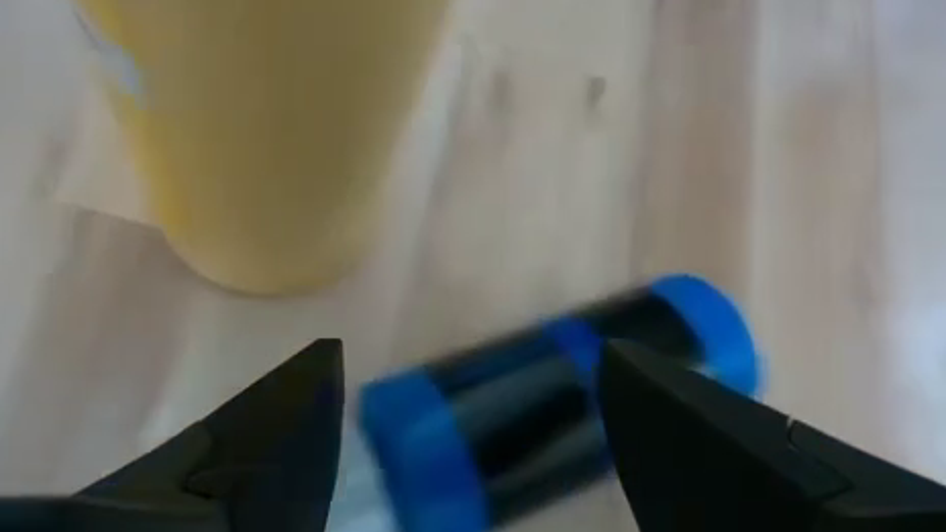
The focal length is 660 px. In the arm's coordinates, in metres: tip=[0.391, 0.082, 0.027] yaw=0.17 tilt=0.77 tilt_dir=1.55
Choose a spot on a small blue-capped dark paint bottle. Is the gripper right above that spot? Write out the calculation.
Small blue-capped dark paint bottle: at (553, 406)
Spot straight below the gripper: (465, 380)
Gap right in the picture ~ 0.015 m
Gap up in the picture ~ -0.005 m
Picture right, in the arm's axes = (cos(yaw), sin(yaw)) = (cos(0.17), sin(0.17)) = (0.986, 0.169)
Picture up, in the arm's axes = (-sin(yaw), cos(yaw)) = (-0.169, 0.986)
Move = gap right * picture right + gap up * picture up = 0.015 * (0.986, 0.169) + (-0.005) * (-0.169, 0.986) = (0.016, -0.002) m
New position = tip + move = (0.391, 0.082) + (0.016, -0.002) = (0.407, 0.080) m
Length of the move = sqrt(0.016**2 + (-0.002)**2) = 0.016 m
Lined up (within 0.02 m)? 0.016 < 0.02, so yes
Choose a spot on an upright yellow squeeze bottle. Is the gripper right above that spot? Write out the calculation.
Upright yellow squeeze bottle: at (270, 66)
Spot straight below the gripper: (465, 380)
Gap right in the picture ~ -0.035 m
Gap up in the picture ~ 0.025 m
Picture right, in the arm's axes = (cos(yaw), sin(yaw)) = (cos(0.17), sin(0.17)) = (0.986, 0.169)
Picture up, in the arm's axes = (-sin(yaw), cos(yaw)) = (-0.169, 0.986)
Move = gap right * picture right + gap up * picture up = -0.035 * (0.986, 0.169) + 0.025 * (-0.169, 0.986) = (-0.039, 0.019) m
New position = tip + move = (0.391, 0.082) + (-0.039, 0.019) = (0.352, 0.101) m
Length of the move = sqrt((-0.039)**2 + 0.019**2) = 0.043 m
Lined up (within 0.02 m)? 0.043 >= 0.02, so no
